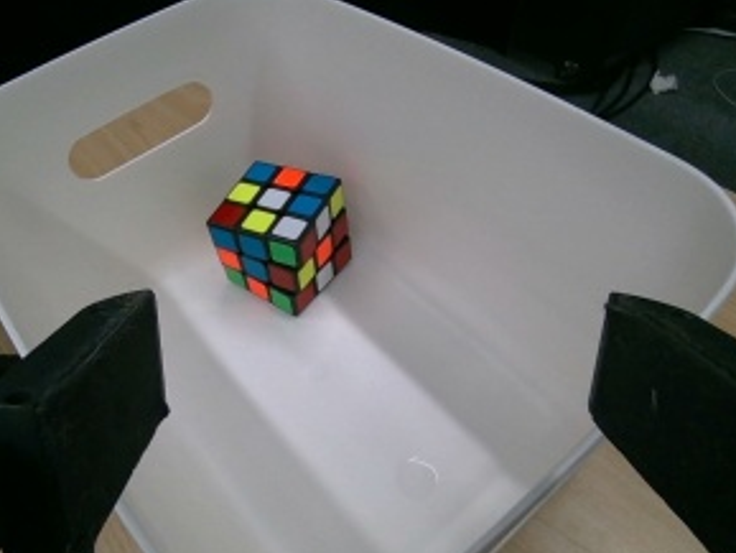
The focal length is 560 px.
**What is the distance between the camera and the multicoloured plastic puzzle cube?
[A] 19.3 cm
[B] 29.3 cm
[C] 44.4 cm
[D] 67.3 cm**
B

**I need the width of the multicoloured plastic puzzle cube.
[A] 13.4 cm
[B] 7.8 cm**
B

